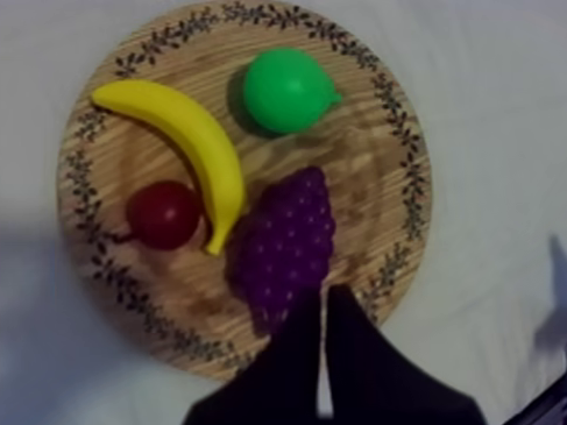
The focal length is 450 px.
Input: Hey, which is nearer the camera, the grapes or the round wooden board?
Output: the grapes
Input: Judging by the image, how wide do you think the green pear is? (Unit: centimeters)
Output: 7.0 centimetres
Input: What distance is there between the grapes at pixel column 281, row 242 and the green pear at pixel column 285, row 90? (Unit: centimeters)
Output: 11.7 centimetres
